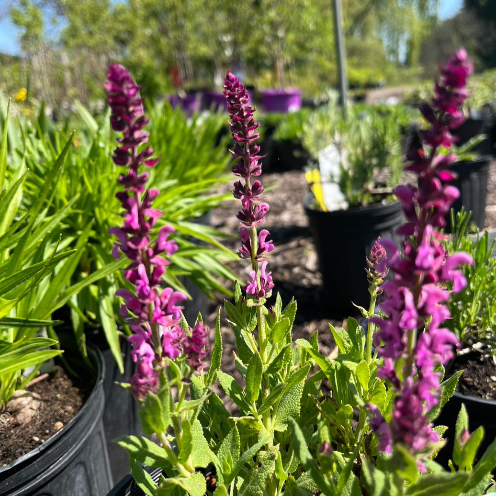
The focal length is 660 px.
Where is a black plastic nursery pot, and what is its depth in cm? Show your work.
Location: (348, 249)
Endpoints: (334, 314), (358, 208)
Apparent size = sqrt((358 - 334)^2 + (314 - 208)^2) = 109 px
True size: about 24.0 cm
Distance = focal length * true size / apparent size = 660 * 24.0 / 109 = 145.3 cm
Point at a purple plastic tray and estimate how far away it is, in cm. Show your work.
Location: (281, 100)
Endpoints: (262, 100), (301, 99)
Apparent size = sqrt((301 - 262)^2 + (100 - 99)^2) = 39 px
True size: about 28.6 cm
Distance = focal length * true size / apparent size = 660 * 28.6 / 39 = 484.0 cm
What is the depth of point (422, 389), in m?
0.69
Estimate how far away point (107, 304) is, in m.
1.11
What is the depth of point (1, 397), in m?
0.98
